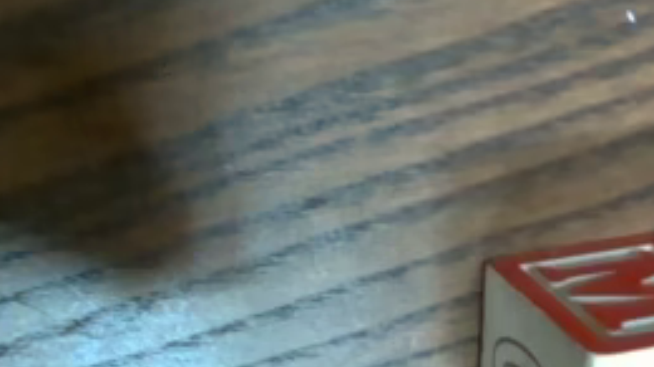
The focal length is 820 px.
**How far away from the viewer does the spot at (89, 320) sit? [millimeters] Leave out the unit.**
115

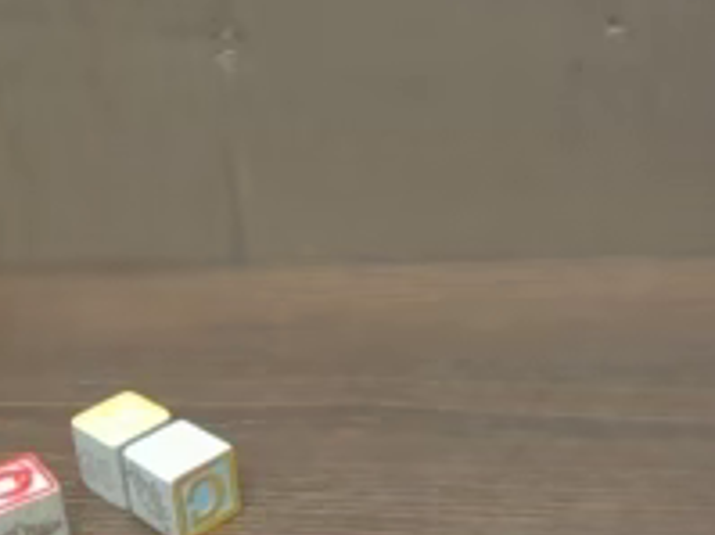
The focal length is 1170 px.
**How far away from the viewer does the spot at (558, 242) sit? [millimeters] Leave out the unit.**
634

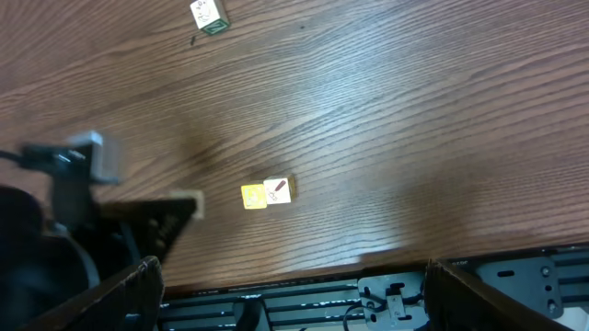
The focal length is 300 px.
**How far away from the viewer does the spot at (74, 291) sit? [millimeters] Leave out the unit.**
199

